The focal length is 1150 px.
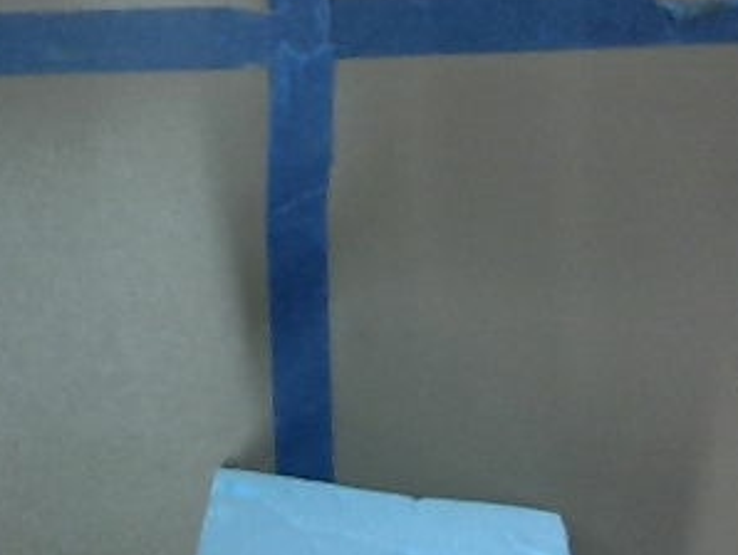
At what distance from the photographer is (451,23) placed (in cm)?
17.8

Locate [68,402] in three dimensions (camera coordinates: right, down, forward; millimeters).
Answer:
(-52, 22, 198)

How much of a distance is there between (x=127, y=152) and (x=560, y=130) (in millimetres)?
70

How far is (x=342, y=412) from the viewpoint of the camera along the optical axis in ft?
0.650

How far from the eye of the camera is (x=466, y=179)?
185 millimetres

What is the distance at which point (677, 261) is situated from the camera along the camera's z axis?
0.189 meters

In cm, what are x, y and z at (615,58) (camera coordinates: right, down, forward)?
(3.8, -3.4, 17.9)

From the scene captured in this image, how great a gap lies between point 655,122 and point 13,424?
119 millimetres

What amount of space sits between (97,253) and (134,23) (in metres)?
0.039

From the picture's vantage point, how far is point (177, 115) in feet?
0.599

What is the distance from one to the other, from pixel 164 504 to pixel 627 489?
8.0 cm

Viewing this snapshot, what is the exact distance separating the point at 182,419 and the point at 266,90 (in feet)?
0.194

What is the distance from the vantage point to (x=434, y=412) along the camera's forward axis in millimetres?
198

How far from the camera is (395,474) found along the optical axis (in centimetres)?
20.2

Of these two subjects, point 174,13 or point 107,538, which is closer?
point 174,13

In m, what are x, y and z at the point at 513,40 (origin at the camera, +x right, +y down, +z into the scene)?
(0.022, -0.037, 0.178)

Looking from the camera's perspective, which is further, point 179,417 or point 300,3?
point 179,417

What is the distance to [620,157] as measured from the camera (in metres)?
0.184

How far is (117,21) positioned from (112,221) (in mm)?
33

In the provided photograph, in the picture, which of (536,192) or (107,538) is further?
(107,538)

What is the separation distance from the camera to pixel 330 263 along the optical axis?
0.190 m
